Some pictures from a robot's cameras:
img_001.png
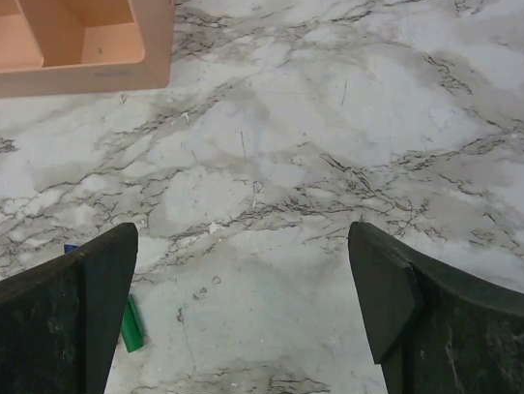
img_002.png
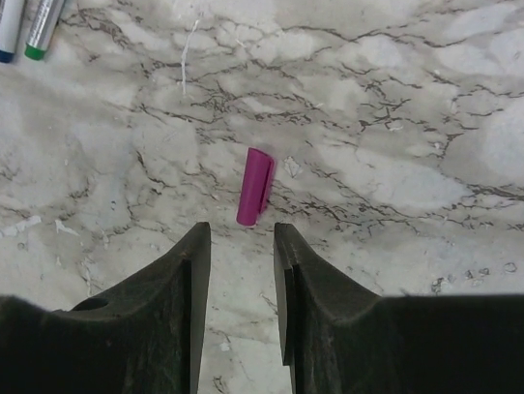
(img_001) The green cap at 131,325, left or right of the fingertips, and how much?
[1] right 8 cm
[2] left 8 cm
[2]
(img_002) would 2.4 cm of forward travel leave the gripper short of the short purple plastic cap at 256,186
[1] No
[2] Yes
[2]
